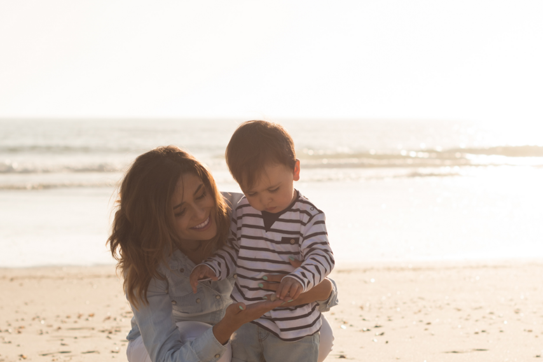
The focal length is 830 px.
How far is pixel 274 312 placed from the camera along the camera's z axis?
3.10 metres

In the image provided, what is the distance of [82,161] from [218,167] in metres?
5.34

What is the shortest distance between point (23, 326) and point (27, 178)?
15.7 meters

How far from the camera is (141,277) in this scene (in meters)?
3.14

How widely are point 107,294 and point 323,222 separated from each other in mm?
4618

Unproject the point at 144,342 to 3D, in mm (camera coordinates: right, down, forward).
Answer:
(-497, 630, 3256)

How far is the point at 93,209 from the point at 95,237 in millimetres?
3144

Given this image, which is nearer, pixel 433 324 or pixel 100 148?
pixel 433 324

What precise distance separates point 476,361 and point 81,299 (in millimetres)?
3685

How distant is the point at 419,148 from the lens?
134 ft

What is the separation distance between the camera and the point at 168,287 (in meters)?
3.24

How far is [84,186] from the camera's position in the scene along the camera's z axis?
18.7m

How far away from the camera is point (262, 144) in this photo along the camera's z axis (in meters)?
3.04

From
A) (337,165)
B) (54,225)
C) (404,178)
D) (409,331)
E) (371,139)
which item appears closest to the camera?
(409,331)

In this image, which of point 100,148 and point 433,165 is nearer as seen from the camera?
point 433,165

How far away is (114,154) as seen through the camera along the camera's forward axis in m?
33.3

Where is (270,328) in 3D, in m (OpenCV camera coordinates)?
(0.00, 0.55, 3.10)

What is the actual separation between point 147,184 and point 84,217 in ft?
33.2

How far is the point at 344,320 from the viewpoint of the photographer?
6.07 m

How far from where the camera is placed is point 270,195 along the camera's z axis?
309cm

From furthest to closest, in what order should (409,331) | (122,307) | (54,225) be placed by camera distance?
(54,225)
(122,307)
(409,331)

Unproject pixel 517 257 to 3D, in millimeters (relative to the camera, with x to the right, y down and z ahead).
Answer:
(2738, 852, 9093)
